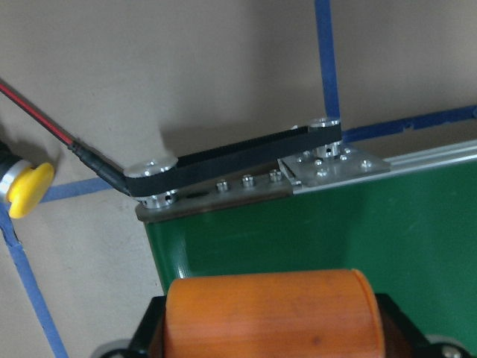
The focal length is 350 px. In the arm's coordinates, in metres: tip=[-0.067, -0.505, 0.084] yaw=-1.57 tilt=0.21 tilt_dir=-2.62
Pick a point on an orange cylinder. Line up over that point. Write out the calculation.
Orange cylinder: at (308, 313)
Going straight down, the gripper lands at: (258, 271)
Offset right in the picture ≈ 0.010 m
Offset up in the picture ≈ 0.017 m (measured in the arm's xy plane; from this camera angle, the point appears below the landing spot)
Picture right, in the arm's axes = (cos(yaw), sin(yaw)) = (cos(-1.57), sin(-1.57)) = (0.001, -1.000)
Picture up, in the arm's axes = (-sin(yaw), cos(yaw)) = (1.000, 0.001)
Move = offset right × picture right + offset up × picture up = 0.010 × (0.001, -1.000) + 0.017 × (1.000, 0.001) = (0.017, -0.010) m
Goal = tip + move = (-0.067, -0.505) + (0.017, -0.010) = (-0.050, -0.515) m
Distance to move = √(0.017² + (-0.010)²) = 0.01972 m
Lined up before moving (within 0.02 m)? 0.01972 < 0.02, so yes
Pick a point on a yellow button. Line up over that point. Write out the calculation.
Yellow button: at (30, 186)
Going straight down, the gripper lands at: (258, 271)
Offset right in the picture ≈ -0.129 m
Offset up in the picture ≈ 0.042 m
Picture right, in the arm's axes = (cos(yaw), sin(yaw)) = (cos(-1.57), sin(-1.57)) = (0.001, -1.000)
Picture up, in the arm's axes = (-sin(yaw), cos(yaw)) = (1.000, 0.001)
Move = offset right × picture right + offset up × picture up = -0.129 × (0.001, -1.000) + 0.042 × (1.000, 0.001) = (0.042, 0.129) m
Goal = tip + move = (-0.067, -0.505) + (0.042, 0.129) = (-0.025, -0.376) m
Distance to move = √(0.042² + 0.129²) = 0.136 m
Lined up before moving (within 0.02 m)? 0.136 ≥ 0.02, so no
